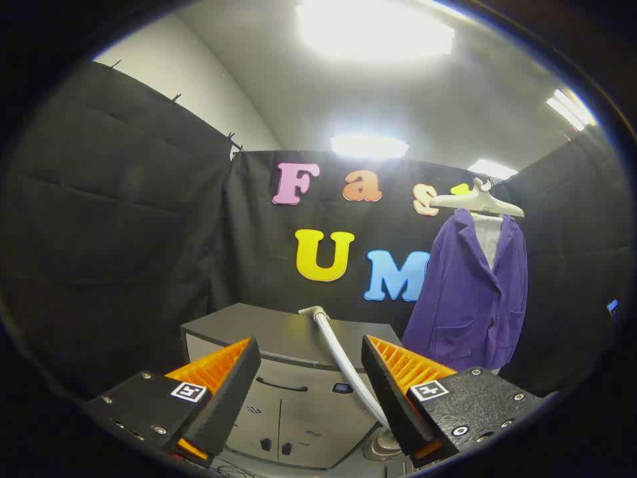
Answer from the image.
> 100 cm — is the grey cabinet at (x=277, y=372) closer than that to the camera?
Yes
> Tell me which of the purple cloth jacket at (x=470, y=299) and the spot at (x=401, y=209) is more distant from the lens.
The spot at (x=401, y=209) is deeper.
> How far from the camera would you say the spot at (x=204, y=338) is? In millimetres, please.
Somewhere near 404 mm.
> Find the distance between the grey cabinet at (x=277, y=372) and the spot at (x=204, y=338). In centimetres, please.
~19 cm
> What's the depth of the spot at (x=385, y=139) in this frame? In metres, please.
Looks like 2.63 m.
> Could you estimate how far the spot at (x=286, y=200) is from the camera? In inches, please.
Estimated at 48 in.
